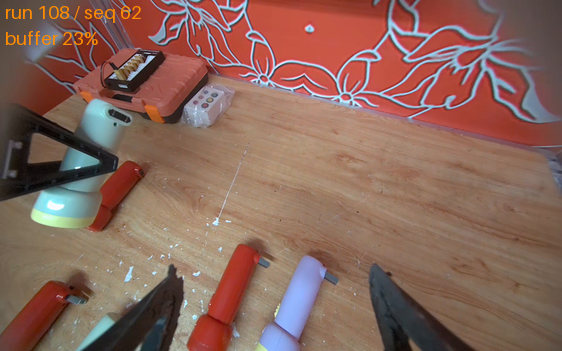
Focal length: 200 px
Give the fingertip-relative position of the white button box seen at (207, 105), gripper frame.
Head 16.0cm left, 1.2cm up and 40.6cm forward.
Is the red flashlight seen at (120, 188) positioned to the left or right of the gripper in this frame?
Left, judging by the image.
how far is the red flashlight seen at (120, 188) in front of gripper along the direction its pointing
23.7cm in the pointing direction.
